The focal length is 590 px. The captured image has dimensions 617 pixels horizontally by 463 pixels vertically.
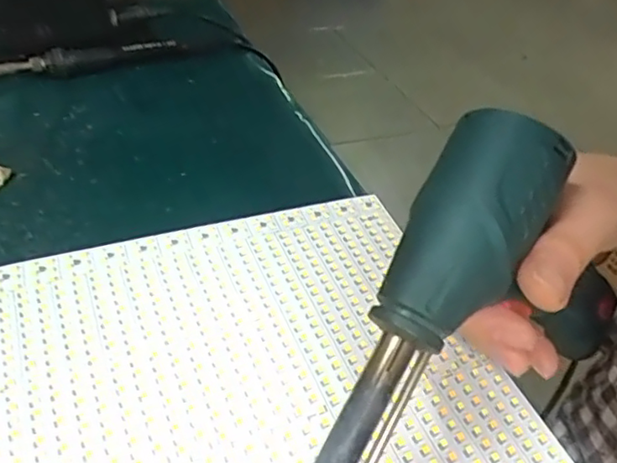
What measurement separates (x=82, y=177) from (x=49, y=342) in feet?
0.539

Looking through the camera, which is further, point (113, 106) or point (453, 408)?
point (113, 106)

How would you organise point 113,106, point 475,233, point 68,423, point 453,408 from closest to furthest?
point 475,233, point 68,423, point 453,408, point 113,106

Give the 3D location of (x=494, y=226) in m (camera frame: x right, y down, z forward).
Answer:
(0.062, -0.002, 0.198)

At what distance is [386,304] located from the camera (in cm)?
20.1

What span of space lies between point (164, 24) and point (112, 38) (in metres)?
0.048

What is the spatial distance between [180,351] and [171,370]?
0.45 inches

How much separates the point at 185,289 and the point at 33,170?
17.6 centimetres

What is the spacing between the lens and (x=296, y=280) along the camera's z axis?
1.070 ft

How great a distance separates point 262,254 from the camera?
33.7 cm

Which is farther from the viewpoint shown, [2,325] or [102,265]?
[102,265]

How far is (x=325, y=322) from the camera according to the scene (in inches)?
12.06

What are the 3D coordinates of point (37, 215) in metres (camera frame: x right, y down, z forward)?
(-0.177, -0.011, 0.380)

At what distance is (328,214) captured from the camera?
0.370 m

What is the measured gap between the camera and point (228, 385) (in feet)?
0.893

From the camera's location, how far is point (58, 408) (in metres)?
0.255

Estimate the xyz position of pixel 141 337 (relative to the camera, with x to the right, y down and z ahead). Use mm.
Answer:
(-82, 52, 287)

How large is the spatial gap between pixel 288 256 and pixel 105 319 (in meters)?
0.106

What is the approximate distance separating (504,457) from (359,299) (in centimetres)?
10.3

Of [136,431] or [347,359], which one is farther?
[347,359]

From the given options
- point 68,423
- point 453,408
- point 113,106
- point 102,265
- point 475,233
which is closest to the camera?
point 475,233

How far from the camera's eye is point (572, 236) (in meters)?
0.208

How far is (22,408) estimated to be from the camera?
0.254 metres
